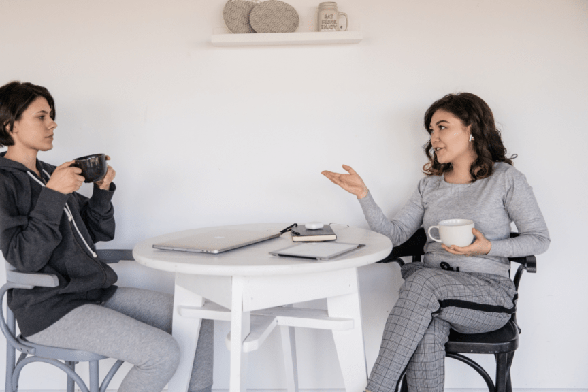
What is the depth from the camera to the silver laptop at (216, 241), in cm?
139.2
